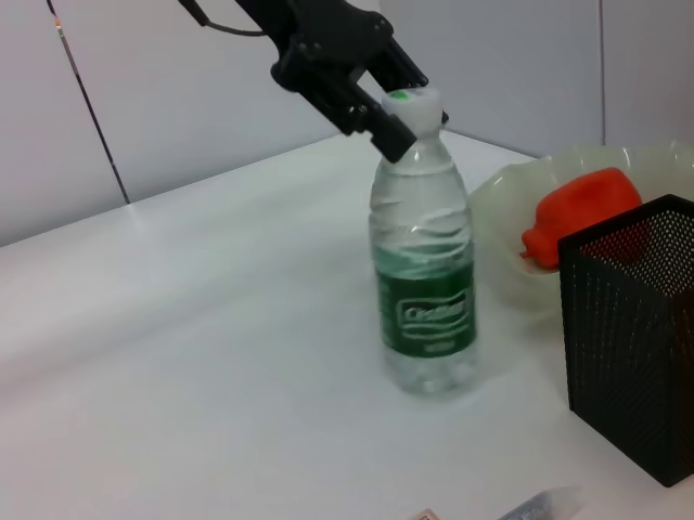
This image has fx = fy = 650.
Estimate the real-world distance between the spot at pixel (x=55, y=106) and the spot at pixel (x=647, y=425). -> Approx. 0.731 meters
Estimate depth: the spot at pixel (x=426, y=417). -> Approx. 0.393 meters
If you measured from the camera, would the spot at pixel (x=80, y=153) or the spot at pixel (x=424, y=191) be closer? -> The spot at pixel (x=424, y=191)
Which is at less depth: the spot at pixel (x=55, y=106) or the spot at pixel (x=167, y=387)? -> The spot at pixel (x=167, y=387)
How far is the spot at pixel (x=647, y=425) from where the picture was taken? -> Approx. 0.312 meters
Does the spot at pixel (x=437, y=57) lie beyond 0.4 meters of the camera? Reply YES or NO. -> YES
Judging from the image, how far is the spot at pixel (x=167, y=387) from the spot at pixel (x=437, y=57)? -> Approx. 0.548 meters
